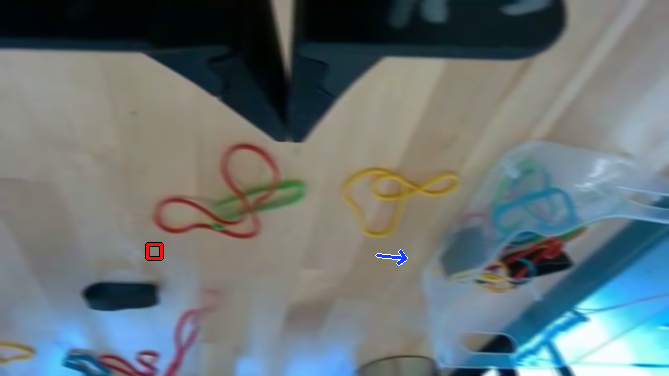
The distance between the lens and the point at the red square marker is 291 millimetres.
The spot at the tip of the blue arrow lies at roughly 317 millimetres from the camera.
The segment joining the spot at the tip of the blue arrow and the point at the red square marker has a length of 224 millimetres.
